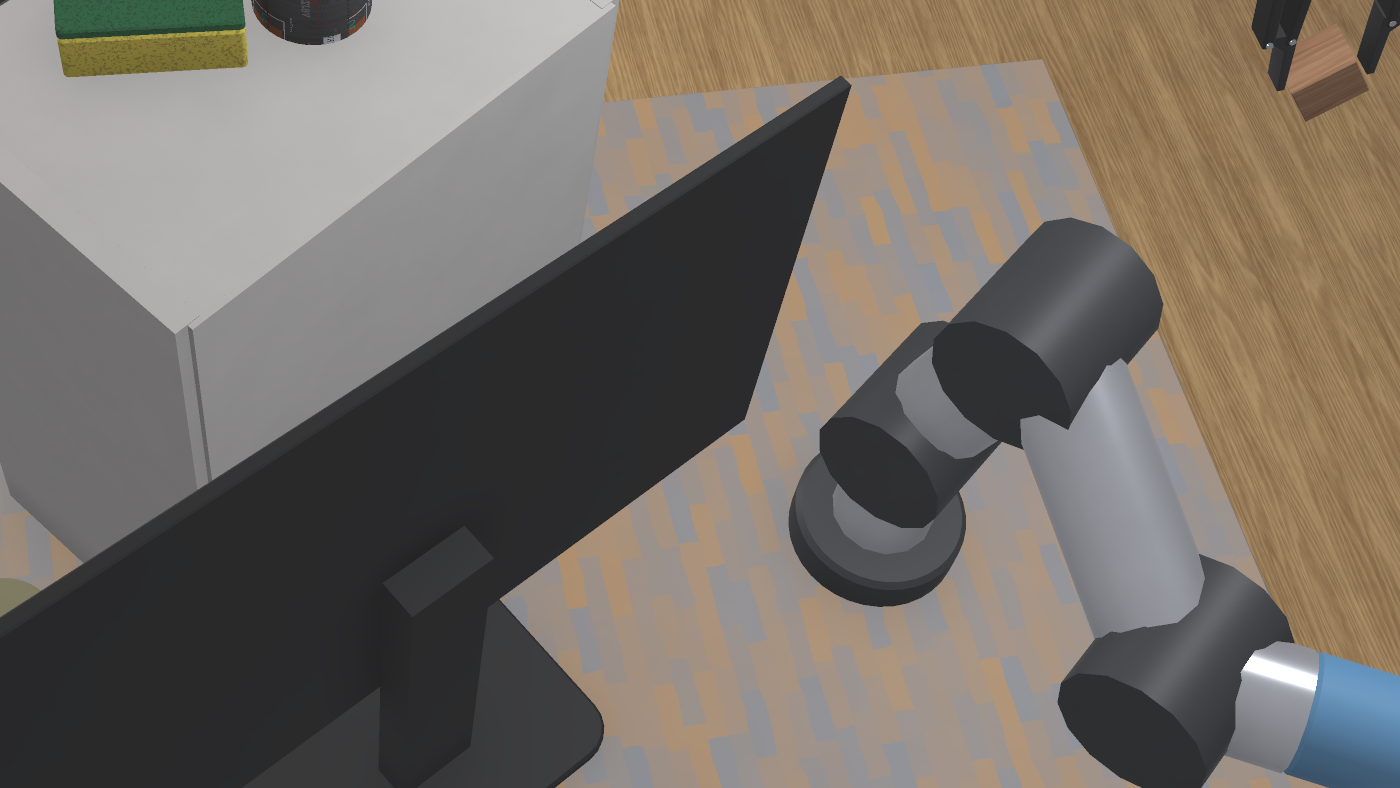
How far does the camera sit from point (551, 754)? Answer in feet. Roughly is fine.

4 ft

How far does the camera sit from the block at (1324, 73)? Answer in feet. Roughly is fine.

4 ft

How far does the camera sit from the monitor at (409, 518)? Answer in feet. Roughly is fine.

3 ft

How far does the camera sit from point (85, 590)? Answer in feet. Roughly is fine.

3 ft

How far does the camera sit from point (226, 247)? Answer in feet. Roughly is fine.

3 ft

How far does the camera sit from point (513, 685)? Answer in feet. Roughly is fine.

4 ft

Which one is closer up, point (354, 707) or point (1270, 270)?

point (354, 707)

Report the depth value at point (516, 625). Answer in feet. Roughly is fine.

4 ft

